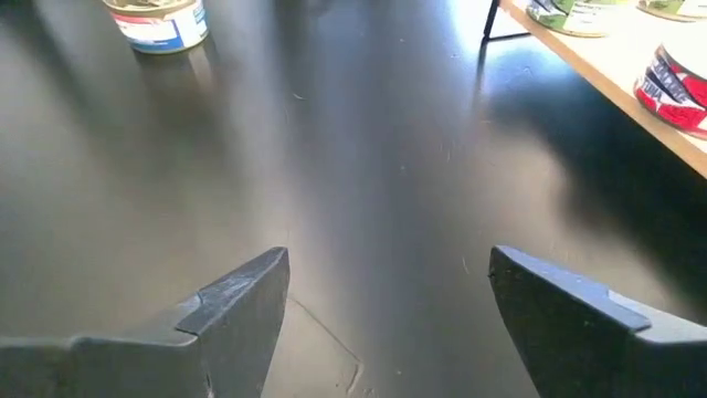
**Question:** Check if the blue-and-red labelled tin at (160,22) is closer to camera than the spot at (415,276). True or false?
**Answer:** false

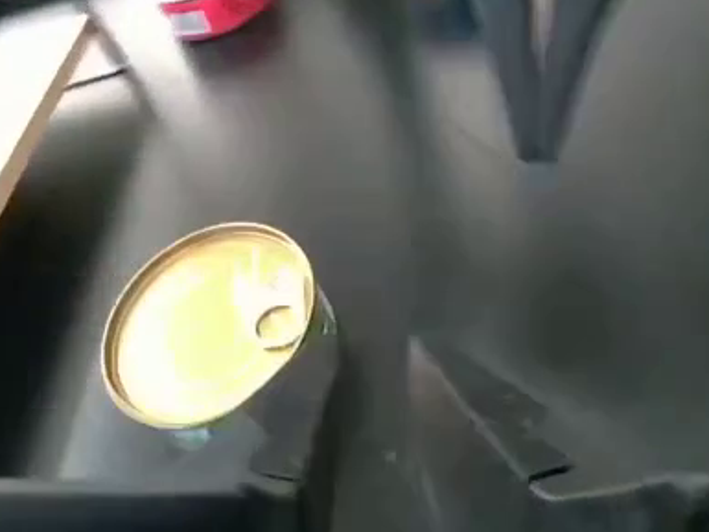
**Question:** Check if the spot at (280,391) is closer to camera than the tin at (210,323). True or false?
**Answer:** true

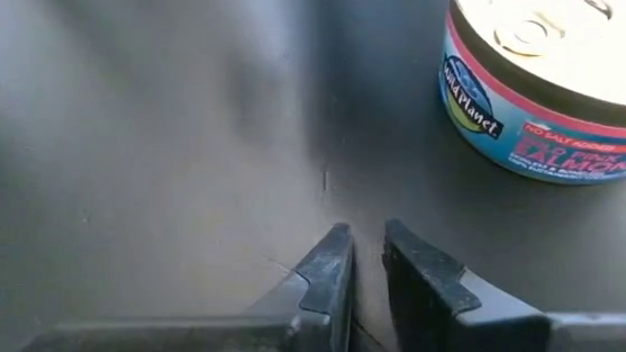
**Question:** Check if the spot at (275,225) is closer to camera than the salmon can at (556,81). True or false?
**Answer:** false

